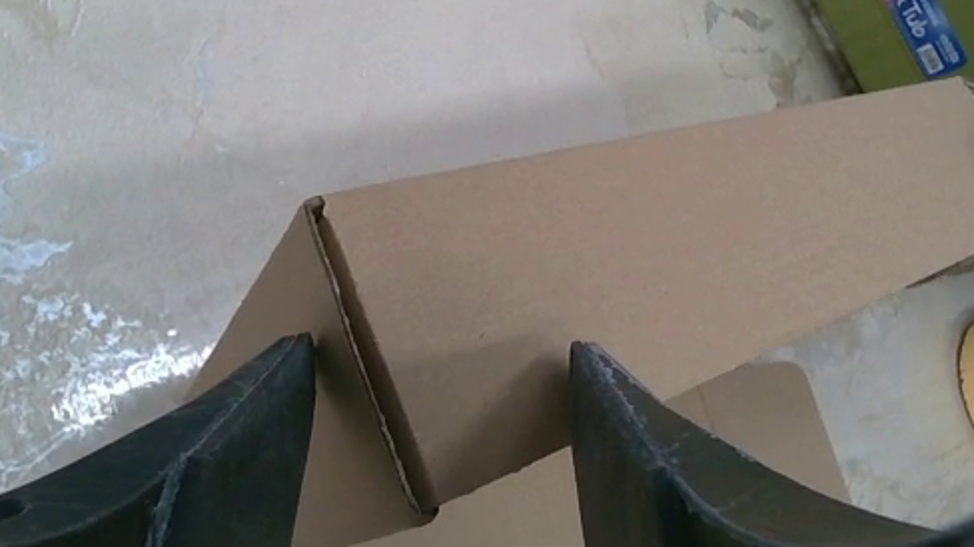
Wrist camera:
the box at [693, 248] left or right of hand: Right.
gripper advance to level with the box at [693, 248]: 3.7 cm.
